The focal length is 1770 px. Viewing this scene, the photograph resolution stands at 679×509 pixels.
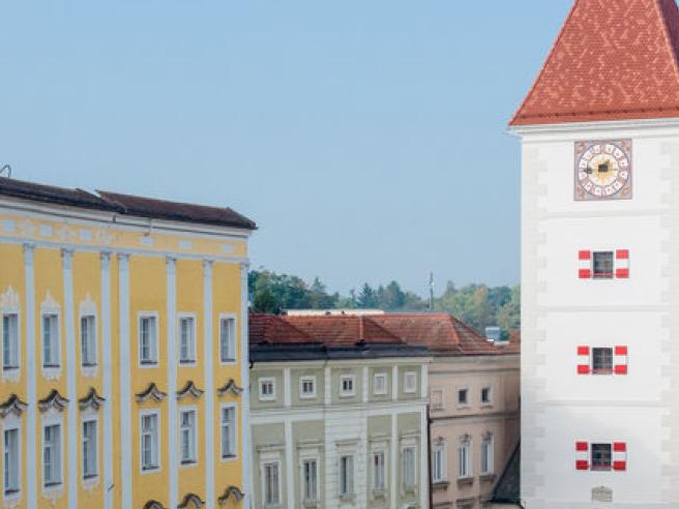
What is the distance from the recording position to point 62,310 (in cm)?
4413

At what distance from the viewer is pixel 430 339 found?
253ft

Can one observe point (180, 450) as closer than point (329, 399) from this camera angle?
Yes

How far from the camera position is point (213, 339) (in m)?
53.4

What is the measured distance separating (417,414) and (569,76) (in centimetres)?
1530

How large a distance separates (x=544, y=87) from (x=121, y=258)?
1158 inches

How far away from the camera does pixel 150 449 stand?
161ft

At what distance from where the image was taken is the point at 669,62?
70639mm

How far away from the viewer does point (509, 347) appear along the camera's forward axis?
258 feet

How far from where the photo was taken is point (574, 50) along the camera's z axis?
238ft

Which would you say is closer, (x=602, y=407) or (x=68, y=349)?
(x=68, y=349)

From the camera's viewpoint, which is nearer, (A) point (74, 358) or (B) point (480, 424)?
(A) point (74, 358)

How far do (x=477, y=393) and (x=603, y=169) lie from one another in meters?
10.7

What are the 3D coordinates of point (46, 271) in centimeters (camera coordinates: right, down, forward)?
(-705, 41, 4317)

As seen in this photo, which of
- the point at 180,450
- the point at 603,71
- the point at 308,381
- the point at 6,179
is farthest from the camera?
the point at 603,71

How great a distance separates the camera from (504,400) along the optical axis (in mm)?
75966

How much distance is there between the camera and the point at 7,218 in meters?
41.2

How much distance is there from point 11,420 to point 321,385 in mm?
21096

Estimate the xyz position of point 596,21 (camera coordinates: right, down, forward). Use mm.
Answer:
(10624, -9646, 72769)

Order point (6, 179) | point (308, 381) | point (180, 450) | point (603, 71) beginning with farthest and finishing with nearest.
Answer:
1. point (603, 71)
2. point (308, 381)
3. point (180, 450)
4. point (6, 179)

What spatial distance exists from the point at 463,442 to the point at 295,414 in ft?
46.9

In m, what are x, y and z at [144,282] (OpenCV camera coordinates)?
(-5.32, 0.78, 48.84)

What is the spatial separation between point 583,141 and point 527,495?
14629 mm
